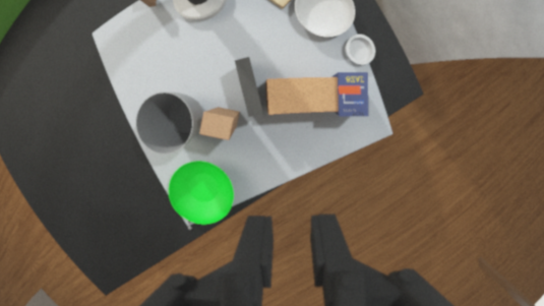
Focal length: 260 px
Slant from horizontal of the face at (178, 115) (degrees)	0
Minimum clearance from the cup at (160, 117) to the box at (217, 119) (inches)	0.4
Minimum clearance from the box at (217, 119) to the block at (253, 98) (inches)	0.6
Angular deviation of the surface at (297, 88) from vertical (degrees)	90
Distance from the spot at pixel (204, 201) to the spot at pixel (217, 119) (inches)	8.1
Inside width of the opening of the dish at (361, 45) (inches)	1.7
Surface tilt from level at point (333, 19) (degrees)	0
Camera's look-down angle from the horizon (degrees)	77
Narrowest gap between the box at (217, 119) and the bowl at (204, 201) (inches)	2.4
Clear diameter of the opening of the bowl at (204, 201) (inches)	4.5
